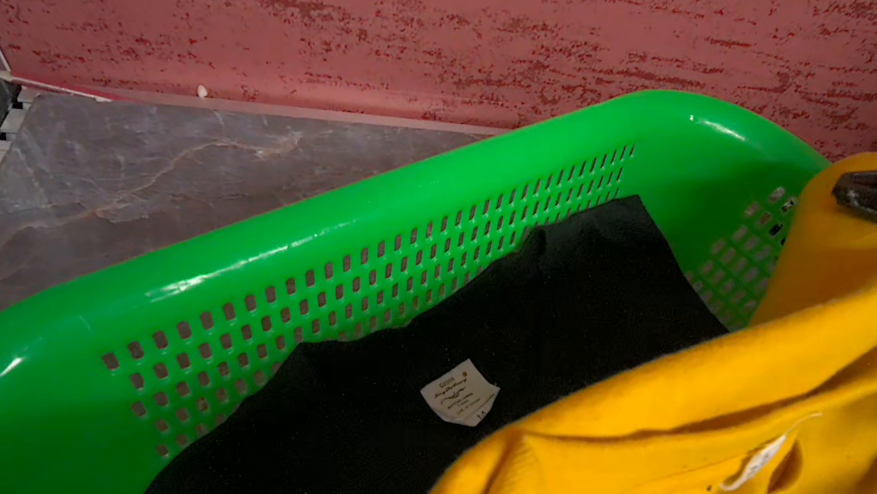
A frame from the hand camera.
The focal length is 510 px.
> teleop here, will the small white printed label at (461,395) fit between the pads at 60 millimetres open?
yes
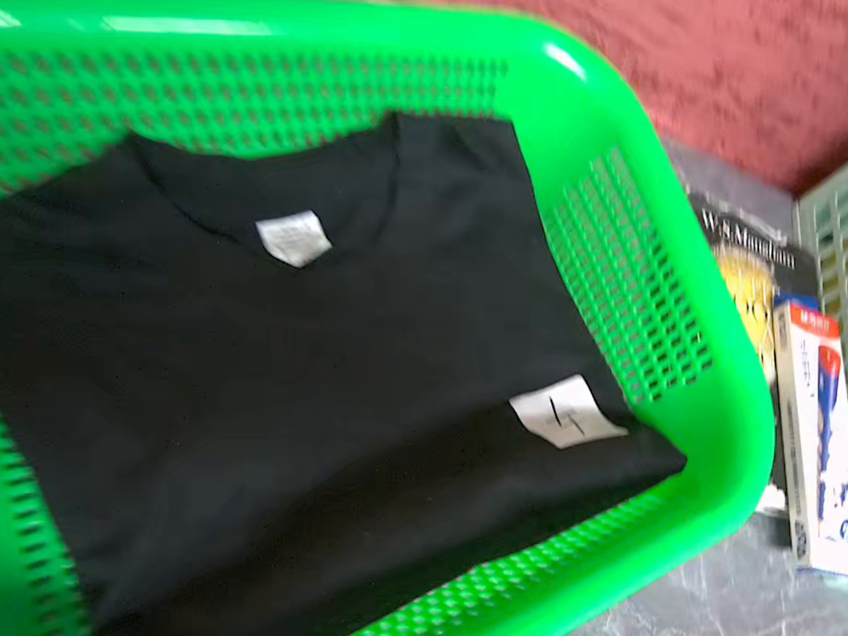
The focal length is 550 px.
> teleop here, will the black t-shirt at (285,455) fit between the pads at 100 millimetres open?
no
